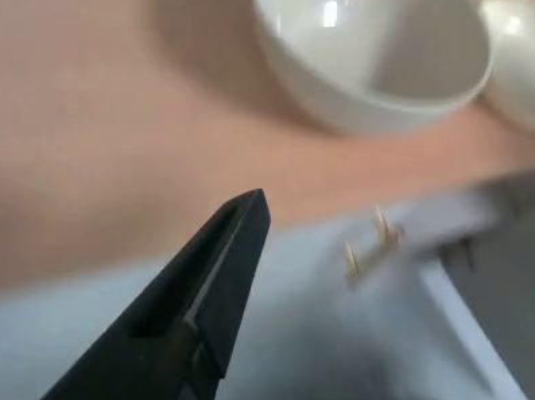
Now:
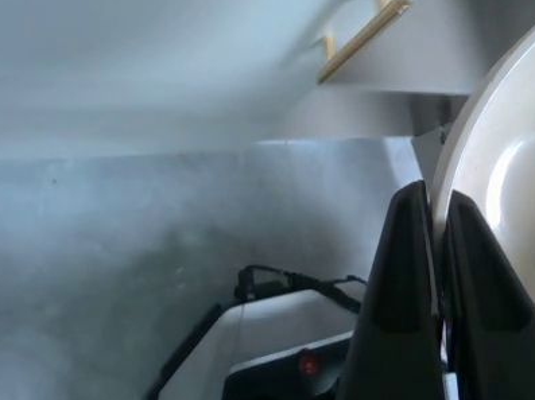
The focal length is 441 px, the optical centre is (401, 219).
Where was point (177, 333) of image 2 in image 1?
out of view
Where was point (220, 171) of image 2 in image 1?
[276, 343]
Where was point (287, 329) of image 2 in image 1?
out of view
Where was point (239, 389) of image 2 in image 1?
out of view
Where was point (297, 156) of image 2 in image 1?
[340, 309]
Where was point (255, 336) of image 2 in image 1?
out of view
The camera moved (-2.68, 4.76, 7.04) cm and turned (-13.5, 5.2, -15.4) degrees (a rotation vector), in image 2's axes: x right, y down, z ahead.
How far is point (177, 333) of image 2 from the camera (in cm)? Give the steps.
Same point in image 1: out of view, so can't triangulate
Depth ≈ 82.4 cm
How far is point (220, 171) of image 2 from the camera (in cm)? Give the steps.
Same point in image 1: (276, 343)
Lens distortion: small
With the camera's turn undone = (276, 343) rotated by (13.5, -5.2, 15.4) degrees = (221, 197)
Parallax in y = 197 - 171 = 26 px
Pixels from centre = 197 - 219 = -22 px
Depth = (focal length × move down - pixels from centre × move ahead) / parallax = (441 × 4.76 - (-22) × 7.04) / 26 = (2099.16 - (-154.88)) / 26 = 2254.04 / 26 = 86.7 cm
